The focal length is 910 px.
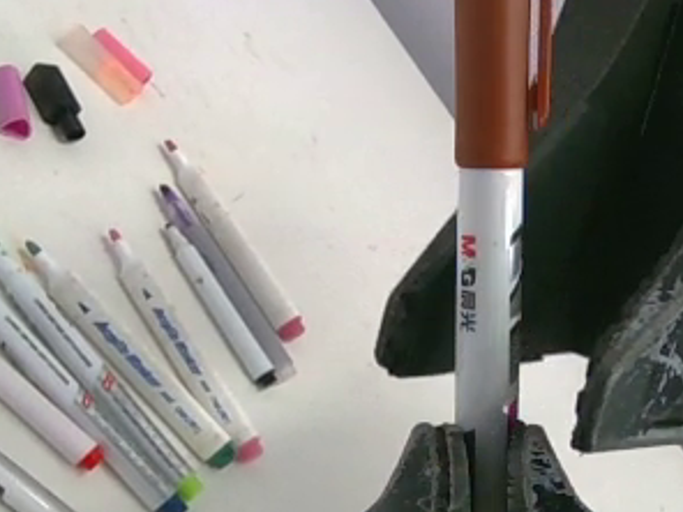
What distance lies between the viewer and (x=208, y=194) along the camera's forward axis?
0.441 m

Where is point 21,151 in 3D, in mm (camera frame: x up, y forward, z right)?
(41, 396, -127)

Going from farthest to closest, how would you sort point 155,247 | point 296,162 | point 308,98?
point 308,98 > point 296,162 > point 155,247

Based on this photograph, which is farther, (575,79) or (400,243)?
(400,243)

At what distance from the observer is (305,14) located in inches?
25.36

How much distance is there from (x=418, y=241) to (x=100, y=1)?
21.7 centimetres

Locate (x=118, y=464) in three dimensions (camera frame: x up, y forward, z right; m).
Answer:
(-0.074, 0.327, -0.077)

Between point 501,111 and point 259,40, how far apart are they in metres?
0.470

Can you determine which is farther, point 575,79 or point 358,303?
point 358,303

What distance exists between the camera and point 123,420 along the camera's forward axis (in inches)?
13.30

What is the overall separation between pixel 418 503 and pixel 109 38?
39.6 centimetres

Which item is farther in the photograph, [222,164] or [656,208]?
[222,164]

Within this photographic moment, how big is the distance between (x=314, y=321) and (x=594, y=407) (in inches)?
13.12

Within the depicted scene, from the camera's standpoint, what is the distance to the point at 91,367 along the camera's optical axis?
340 millimetres

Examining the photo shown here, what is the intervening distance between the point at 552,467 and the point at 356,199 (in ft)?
1.415

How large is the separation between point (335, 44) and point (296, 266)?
235 mm

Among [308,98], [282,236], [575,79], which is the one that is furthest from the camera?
[308,98]

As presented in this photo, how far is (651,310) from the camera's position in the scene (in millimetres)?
128

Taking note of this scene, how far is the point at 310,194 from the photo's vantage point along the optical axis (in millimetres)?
515

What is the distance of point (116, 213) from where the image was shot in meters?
0.409

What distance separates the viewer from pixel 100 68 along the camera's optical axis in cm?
45.1

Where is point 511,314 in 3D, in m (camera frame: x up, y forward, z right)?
(-0.009, 0.137, 0.026)

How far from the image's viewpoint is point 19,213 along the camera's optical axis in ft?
1.229
